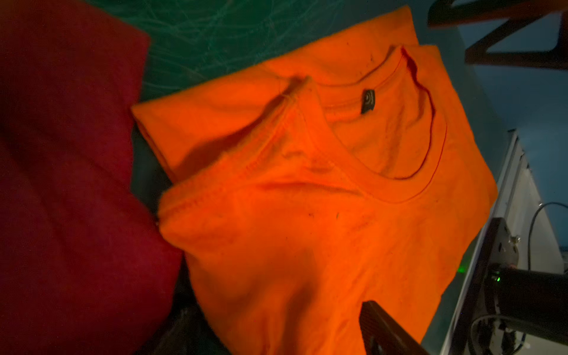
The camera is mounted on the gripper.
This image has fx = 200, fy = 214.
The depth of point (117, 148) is 8.2 centimeters.
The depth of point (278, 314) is 10.1 centimeters.
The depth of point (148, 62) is 9.6 centimeters.
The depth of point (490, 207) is 26.4 centimeters.
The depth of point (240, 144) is 9.4 centimeters.
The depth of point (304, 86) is 11.8 centimeters.
